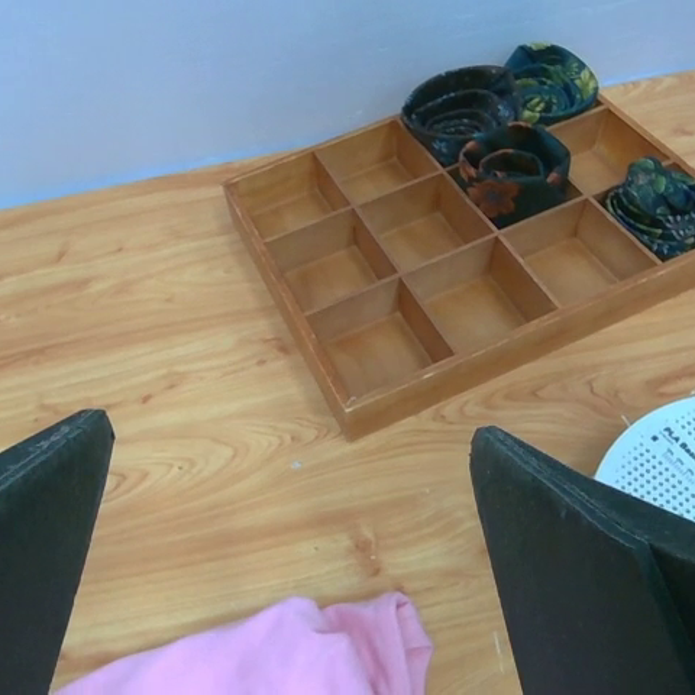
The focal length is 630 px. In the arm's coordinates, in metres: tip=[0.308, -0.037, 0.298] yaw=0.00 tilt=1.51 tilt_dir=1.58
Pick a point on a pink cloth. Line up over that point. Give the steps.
Pink cloth: pixel (351, 647)
Where the gripper would land: (357, 651)
Offset right in the picture ≈ -0.004 m
Offset up in the picture ≈ 0.001 m
Picture right, in the arm's axes = (cos(yaw), sin(yaw)) = (cos(0.00), sin(0.00)) = (1.000, 0.000)
Picture up, in the arm's axes = (-sin(yaw), cos(yaw)) = (0.000, 1.000)
Move = offset right · picture right + offset up · picture up = -0.004 · (1.000, 0.000) + 0.001 · (0.000, 1.000) = (-0.004, 0.001) m
New position = tip + move = (0.308, -0.037) + (-0.004, 0.001) = (0.304, -0.036) m
Length of the move = √((-0.004)² + 0.001²) = 0.004 m
Lined up to begin with (within 0.02 m)? 0.004 < 0.02, so yes
